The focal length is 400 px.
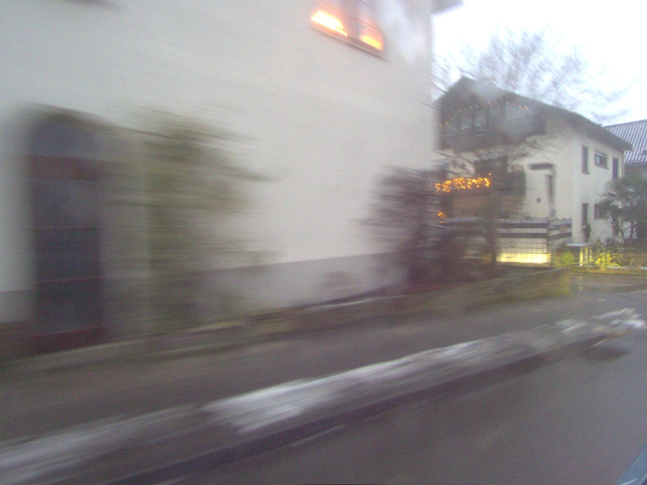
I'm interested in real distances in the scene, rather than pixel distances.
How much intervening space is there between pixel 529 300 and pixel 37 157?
29.3ft

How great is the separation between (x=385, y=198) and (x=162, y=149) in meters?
4.43

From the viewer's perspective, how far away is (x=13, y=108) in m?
4.18

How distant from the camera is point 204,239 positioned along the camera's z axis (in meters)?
4.94

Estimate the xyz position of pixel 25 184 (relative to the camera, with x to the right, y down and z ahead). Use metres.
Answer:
(-3.12, -0.59, 4.37)

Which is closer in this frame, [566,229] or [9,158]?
[9,158]

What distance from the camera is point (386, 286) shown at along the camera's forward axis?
7628 millimetres

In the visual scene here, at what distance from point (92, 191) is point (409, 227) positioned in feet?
19.0

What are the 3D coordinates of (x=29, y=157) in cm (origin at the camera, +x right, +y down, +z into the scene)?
(-309, -86, 439)

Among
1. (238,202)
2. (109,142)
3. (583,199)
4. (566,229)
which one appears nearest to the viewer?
(109,142)

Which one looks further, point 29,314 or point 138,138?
point 138,138

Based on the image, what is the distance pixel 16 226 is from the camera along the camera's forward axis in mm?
4333

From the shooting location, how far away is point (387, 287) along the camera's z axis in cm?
777

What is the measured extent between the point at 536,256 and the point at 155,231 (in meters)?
15.8

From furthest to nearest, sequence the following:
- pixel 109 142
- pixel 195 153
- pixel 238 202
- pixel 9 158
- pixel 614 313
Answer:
1. pixel 614 313
2. pixel 238 202
3. pixel 195 153
4. pixel 109 142
5. pixel 9 158

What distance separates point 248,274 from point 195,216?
111 centimetres

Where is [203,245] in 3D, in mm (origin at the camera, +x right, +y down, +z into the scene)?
(-1572, 41, 5383)

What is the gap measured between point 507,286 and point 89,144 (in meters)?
7.88

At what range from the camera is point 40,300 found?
4.47 meters

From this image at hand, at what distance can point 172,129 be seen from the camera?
4897 millimetres

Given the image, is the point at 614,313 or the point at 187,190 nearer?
the point at 187,190

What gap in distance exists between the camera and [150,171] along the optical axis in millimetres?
4502

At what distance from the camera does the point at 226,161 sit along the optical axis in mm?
5214
